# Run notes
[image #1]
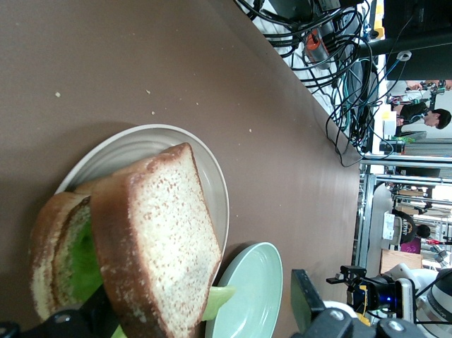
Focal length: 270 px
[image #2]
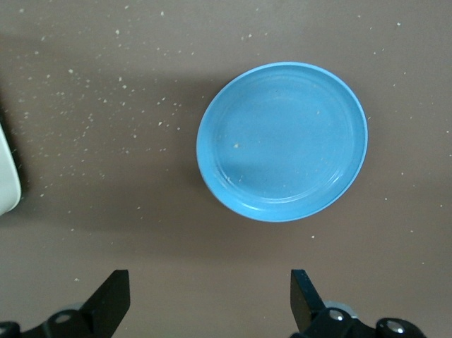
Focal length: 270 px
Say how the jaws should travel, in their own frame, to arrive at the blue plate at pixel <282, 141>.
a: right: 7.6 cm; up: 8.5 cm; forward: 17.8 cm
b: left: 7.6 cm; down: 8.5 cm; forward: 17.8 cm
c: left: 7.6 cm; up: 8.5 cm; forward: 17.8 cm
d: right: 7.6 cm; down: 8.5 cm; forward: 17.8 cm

a

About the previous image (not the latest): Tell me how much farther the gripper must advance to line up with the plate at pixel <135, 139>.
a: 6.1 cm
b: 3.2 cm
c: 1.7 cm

a

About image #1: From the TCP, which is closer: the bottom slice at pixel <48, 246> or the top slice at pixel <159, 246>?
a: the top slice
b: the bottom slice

a

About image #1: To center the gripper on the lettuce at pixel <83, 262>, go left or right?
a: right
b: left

b

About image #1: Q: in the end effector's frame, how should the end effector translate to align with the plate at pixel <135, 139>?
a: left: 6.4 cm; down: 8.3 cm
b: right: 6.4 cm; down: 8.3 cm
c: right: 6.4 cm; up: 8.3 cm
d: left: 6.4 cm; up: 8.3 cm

d

